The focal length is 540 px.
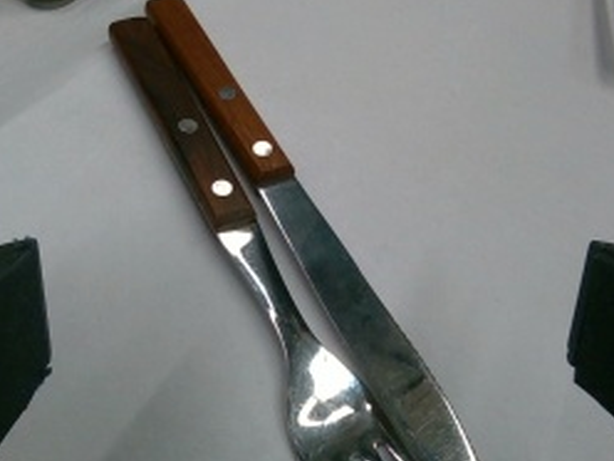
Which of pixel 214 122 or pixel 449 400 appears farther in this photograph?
pixel 214 122

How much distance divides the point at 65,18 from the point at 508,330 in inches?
7.45

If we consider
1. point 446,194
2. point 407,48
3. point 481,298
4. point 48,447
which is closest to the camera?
point 48,447

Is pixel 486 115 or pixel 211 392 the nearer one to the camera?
pixel 211 392

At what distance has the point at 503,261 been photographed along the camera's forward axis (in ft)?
0.535

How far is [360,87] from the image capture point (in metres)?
0.202

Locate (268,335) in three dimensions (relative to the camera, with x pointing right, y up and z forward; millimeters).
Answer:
(-10, -26, 135)

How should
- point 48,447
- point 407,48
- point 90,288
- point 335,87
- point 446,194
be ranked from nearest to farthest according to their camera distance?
1. point 48,447
2. point 90,288
3. point 446,194
4. point 335,87
5. point 407,48

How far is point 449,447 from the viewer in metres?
0.122

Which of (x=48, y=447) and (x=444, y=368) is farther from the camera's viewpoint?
(x=444, y=368)

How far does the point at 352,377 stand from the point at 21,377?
77mm

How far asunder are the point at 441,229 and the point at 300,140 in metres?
0.054

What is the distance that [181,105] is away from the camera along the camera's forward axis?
0.167m

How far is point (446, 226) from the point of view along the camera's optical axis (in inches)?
6.60

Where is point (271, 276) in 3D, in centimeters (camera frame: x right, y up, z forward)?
(-1.0, -1.2, 14.1)

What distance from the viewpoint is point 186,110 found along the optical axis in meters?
0.165

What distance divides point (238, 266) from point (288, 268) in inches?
0.56

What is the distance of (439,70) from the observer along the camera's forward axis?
0.216 metres

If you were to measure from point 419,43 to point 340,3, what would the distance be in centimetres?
4.0

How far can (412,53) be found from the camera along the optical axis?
22.1 cm

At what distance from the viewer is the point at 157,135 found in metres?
0.170

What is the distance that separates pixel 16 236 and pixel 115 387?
52mm

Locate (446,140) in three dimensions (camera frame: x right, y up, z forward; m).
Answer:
(0.048, 0.032, 0.192)
